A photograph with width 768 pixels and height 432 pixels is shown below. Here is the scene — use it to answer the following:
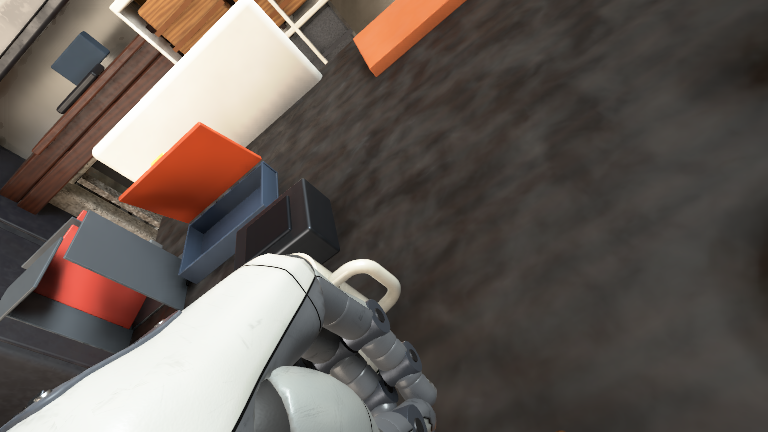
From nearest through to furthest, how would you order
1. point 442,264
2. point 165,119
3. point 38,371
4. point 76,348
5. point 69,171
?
point 442,264 < point 165,119 < point 38,371 < point 76,348 < point 69,171

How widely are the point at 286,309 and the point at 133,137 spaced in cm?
84.4

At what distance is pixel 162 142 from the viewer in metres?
0.821

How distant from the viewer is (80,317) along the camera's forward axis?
25.03 inches

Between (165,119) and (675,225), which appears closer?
(675,225)

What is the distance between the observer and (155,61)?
2042mm

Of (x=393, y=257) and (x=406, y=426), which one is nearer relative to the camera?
(x=406, y=426)

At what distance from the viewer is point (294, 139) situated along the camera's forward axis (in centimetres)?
73.0

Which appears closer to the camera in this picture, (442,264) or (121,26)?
(442,264)

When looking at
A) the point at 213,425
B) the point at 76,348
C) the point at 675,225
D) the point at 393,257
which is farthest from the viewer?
the point at 76,348

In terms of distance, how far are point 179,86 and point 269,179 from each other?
285 millimetres

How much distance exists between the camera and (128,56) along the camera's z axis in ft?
6.473

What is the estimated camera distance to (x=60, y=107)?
2.091 metres

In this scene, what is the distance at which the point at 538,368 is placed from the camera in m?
0.272

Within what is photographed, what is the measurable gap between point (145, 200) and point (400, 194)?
16.60 inches

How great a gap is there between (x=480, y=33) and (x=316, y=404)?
1.811 ft

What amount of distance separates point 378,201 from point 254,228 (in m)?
0.155

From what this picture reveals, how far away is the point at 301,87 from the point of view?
32.09 inches

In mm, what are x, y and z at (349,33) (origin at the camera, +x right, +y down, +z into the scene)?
(-170, -899, 2066)

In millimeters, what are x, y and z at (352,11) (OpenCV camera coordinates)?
(-184, -1195, 2449)

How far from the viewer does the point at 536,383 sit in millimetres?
268

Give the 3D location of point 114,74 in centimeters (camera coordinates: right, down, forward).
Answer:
(-129.2, -67.8, 201.0)

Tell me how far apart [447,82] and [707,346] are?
1.308 feet
